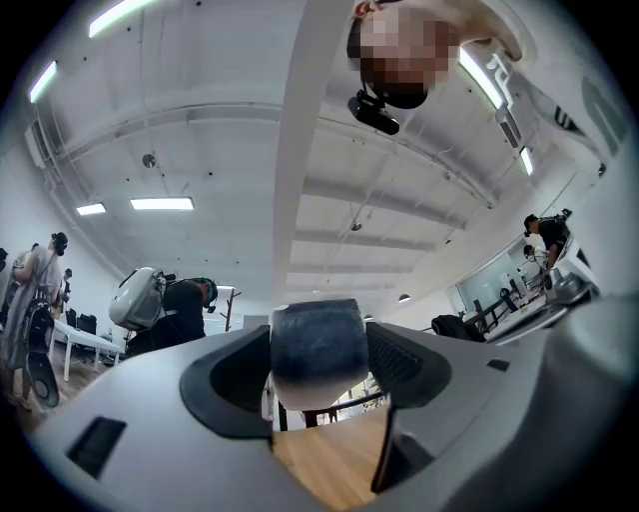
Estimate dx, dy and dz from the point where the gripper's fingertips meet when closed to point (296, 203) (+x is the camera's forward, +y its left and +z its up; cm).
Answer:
(107.0, 18.1, 45.9)

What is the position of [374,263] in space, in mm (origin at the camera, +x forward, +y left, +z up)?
(5465, -2166, -375)

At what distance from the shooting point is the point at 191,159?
5.987ft

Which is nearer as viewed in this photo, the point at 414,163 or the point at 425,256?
the point at 414,163

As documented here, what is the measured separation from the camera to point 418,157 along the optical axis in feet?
6.580

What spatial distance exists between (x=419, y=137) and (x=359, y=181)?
1284mm

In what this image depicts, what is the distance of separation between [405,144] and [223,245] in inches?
181.42

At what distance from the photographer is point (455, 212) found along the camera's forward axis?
11.385 feet

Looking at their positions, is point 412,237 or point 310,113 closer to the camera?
point 310,113

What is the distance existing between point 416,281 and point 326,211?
5.438m

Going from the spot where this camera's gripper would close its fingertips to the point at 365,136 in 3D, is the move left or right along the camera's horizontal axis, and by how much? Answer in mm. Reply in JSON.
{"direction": "right", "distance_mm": 666}

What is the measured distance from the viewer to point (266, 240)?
3.775 metres

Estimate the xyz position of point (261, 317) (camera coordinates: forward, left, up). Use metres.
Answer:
(4.957, 2.004, -2.280)

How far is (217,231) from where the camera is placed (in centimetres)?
328.2

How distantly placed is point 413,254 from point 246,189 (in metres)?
5.879

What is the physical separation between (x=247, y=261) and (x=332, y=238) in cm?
272.7

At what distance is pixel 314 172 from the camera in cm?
244.3

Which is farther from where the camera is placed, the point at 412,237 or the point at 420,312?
the point at 420,312

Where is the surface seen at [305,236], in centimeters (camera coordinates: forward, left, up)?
(385.2, 31.9, 44.0)

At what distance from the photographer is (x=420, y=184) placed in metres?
2.689

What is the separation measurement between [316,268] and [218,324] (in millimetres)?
3938

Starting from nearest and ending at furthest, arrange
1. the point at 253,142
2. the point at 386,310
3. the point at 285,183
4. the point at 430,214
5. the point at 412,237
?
the point at 285,183
the point at 253,142
the point at 430,214
the point at 412,237
the point at 386,310

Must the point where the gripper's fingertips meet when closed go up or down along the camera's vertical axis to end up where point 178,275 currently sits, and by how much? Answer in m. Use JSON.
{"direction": "down", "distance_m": 0.811}

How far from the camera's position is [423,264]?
5.728 m

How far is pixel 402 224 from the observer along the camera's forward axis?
3859 millimetres

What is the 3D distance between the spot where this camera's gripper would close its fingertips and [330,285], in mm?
6323

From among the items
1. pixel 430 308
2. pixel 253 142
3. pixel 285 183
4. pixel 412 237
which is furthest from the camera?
pixel 430 308
